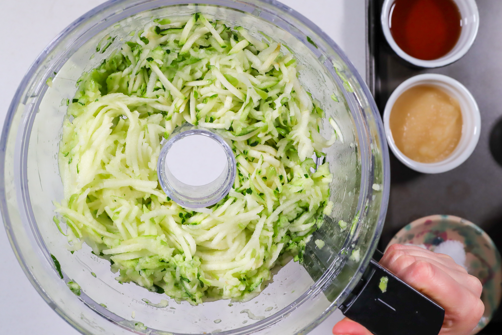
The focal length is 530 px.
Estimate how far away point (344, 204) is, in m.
0.28
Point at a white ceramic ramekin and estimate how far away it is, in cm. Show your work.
Pixel: (467, 121)
Edges: (430, 73), (449, 169)
Size in the image = √((449 − 430)² + (169 − 73)²) = 98 px
Real size ≈ 6.5 cm
Distance from the camera = focal length × real size ÷ size in the image = 530 × 6.5 ÷ 98 = 35.2 cm
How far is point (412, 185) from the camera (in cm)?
36.8
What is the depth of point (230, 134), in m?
0.28
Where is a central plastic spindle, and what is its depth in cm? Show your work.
Pixel: (196, 167)
Edges: (184, 124), (206, 206)
Size in the image = √((206 − 184)² + (206 − 124)²) = 85 px
Real size ≈ 4.9 cm
Distance from the camera = focal length × real size ÷ size in the image = 530 × 4.9 ÷ 85 = 30.6 cm
